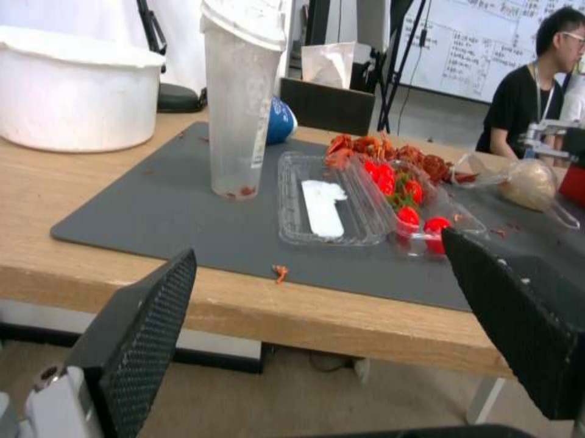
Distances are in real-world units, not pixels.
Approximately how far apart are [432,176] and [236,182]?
344mm

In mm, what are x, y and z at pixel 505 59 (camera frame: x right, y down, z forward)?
(1709, -969, 2340)

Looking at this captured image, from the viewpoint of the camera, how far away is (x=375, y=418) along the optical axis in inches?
41.66

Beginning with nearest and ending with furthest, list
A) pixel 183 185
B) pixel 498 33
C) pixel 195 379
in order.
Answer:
1. pixel 183 185
2. pixel 195 379
3. pixel 498 33

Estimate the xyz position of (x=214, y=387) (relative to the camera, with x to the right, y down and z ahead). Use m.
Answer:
(-0.275, 0.446, 1.054)

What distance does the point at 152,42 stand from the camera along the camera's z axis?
0.628m

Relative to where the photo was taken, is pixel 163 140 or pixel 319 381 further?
pixel 319 381

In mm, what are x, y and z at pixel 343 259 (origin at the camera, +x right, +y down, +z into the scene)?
(48, 27, 275)

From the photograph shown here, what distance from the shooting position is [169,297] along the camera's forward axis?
9.5 cm

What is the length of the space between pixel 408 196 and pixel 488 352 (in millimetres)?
183

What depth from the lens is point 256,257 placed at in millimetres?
258

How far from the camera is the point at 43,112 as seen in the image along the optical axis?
1.115 feet

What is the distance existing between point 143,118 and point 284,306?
0.330m

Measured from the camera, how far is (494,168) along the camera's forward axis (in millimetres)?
693

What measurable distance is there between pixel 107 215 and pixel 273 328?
178 mm

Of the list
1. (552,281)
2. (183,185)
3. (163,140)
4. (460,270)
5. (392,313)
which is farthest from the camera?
(163,140)

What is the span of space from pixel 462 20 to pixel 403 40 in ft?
1.448

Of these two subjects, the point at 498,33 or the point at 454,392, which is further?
the point at 498,33

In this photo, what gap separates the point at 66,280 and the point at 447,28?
2740mm

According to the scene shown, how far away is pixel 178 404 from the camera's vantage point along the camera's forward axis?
3.234ft

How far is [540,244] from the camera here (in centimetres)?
37.7

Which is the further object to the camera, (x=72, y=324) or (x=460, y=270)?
(x=72, y=324)

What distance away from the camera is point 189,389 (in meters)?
1.031
